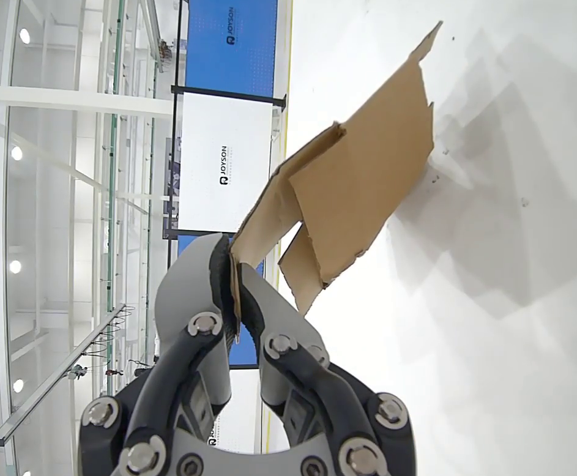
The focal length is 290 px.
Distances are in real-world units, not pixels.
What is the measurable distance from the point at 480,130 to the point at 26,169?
5.357 m

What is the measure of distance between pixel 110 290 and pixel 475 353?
601.5cm

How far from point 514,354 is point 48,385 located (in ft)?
17.662

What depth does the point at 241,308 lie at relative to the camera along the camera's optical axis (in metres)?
0.112

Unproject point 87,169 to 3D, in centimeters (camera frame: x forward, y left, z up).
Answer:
(481.1, 352.6, 124.5)

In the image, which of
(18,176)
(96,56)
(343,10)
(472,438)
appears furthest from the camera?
(96,56)

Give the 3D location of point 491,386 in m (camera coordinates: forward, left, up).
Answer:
(0.174, -0.119, -0.086)

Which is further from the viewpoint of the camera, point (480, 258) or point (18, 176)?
point (18, 176)

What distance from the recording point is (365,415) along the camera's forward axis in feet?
0.225

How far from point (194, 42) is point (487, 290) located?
11.976ft

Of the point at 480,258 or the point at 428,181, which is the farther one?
the point at 428,181

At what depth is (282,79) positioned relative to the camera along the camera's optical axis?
3.276 metres

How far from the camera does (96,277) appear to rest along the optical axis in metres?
4.914

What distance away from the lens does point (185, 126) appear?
9.660 ft

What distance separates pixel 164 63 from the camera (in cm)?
495.9

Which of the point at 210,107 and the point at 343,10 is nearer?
the point at 343,10

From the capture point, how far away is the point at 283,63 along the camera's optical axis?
3.282 metres

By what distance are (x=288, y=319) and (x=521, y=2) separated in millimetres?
235

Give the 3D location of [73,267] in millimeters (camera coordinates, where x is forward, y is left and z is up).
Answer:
(4652, 3794, -497)

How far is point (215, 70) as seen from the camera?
3083mm

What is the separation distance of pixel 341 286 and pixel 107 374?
5877 mm

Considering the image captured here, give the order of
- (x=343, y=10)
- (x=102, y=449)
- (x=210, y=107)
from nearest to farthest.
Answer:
(x=102, y=449) < (x=343, y=10) < (x=210, y=107)

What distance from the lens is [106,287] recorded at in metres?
5.041
